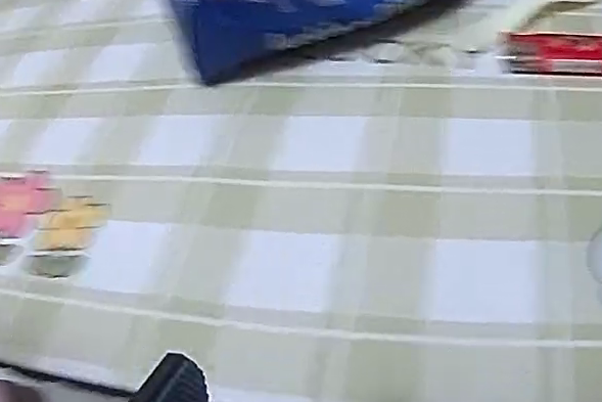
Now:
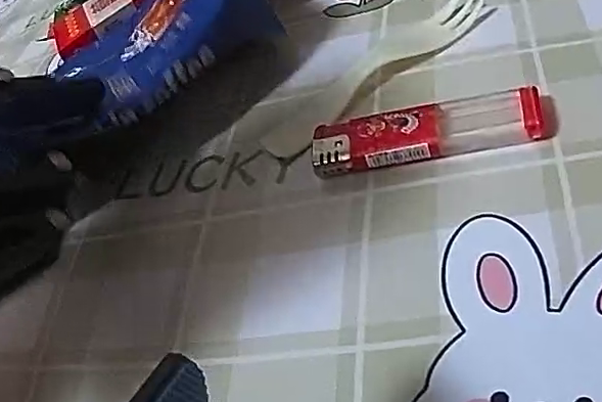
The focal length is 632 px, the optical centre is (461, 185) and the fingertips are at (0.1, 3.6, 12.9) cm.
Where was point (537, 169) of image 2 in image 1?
out of view
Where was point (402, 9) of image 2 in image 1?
out of view
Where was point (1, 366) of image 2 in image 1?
[155, 177]
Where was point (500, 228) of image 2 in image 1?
out of view
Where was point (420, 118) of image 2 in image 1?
[593, 44]
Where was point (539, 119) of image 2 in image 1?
out of view
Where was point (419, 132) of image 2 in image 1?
[594, 53]
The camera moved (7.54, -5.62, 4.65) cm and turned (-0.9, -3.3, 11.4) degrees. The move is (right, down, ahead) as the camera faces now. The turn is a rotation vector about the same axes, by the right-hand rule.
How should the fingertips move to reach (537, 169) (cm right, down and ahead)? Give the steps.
In image 1: out of view, so can't triangulate
Depth ≈ 20.9 cm
Right of the camera = (x - centre x) * depth / focal length = (537 - 461) * 20.9 / 632 = 2.5 cm
Down from the camera = (y - centre y) * depth / focal length = (169 - 185) * 20.9 / 632 = -0.5 cm
From the fingertips = (right, down, depth) - fingertips = (2.5, -0.5, 20.9) - (0.1, 3.6, 12.9) = (2.4, -4.1, 8.0) cm
If I closed now, would that point be between the fingertips? no
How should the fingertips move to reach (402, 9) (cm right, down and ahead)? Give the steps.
In image 1: out of view, so can't triangulate
Depth ≈ 29.6 cm
Right of the camera ≈ -2.8 cm
Down from the camera ≈ -8.5 cm
From the fingertips = (right, down, depth) - fingertips = (-2.8, -8.5, 29.6) - (0.1, 3.6, 12.9) = (-2.9, -12.1, 16.7) cm
If I closed now, would that point be between the fingertips? no
